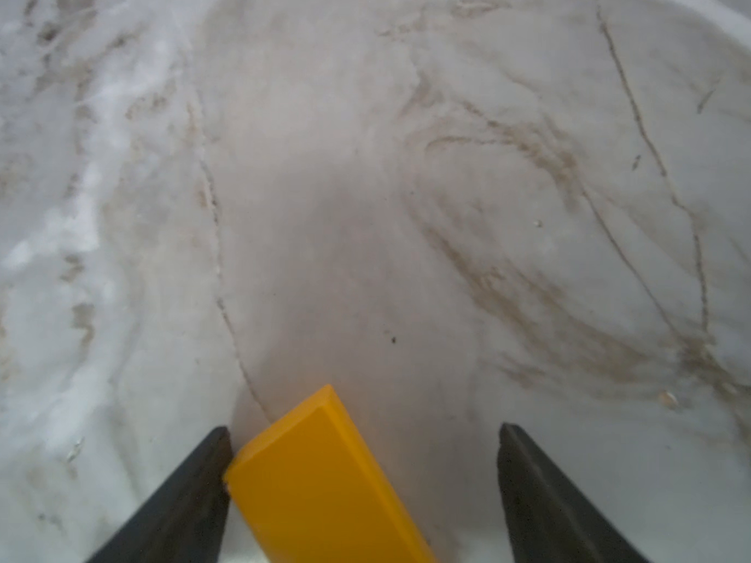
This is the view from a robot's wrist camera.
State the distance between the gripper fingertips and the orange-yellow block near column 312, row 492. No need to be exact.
Around 0.02 m.

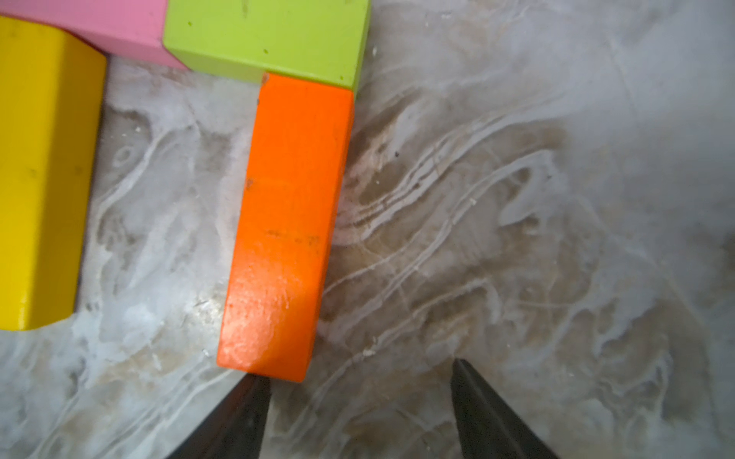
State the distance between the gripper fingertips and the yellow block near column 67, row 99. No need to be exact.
Around 0.13 m.

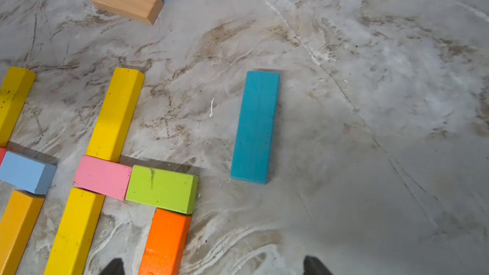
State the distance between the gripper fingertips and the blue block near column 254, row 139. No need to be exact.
Around 0.12 m.

